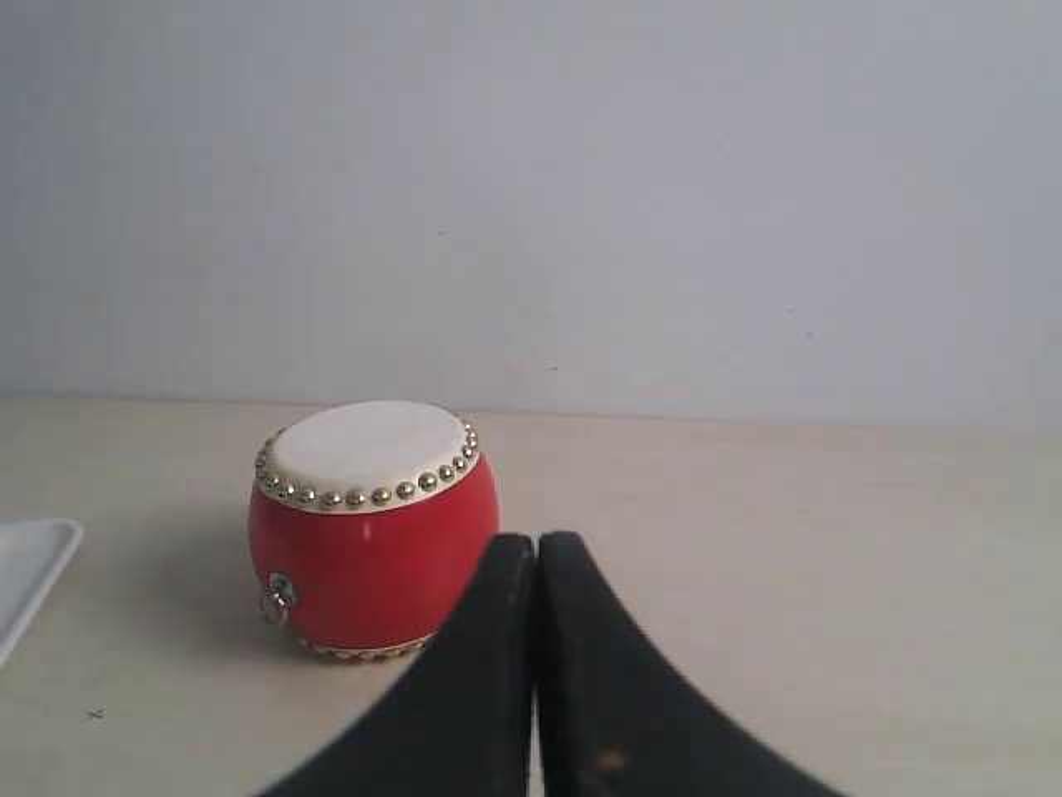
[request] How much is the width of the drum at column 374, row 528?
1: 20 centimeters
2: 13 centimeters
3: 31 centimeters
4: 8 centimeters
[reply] 2
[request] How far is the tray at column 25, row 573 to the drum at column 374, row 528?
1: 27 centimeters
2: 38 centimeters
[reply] 1
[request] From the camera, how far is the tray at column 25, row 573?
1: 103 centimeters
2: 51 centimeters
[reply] 2
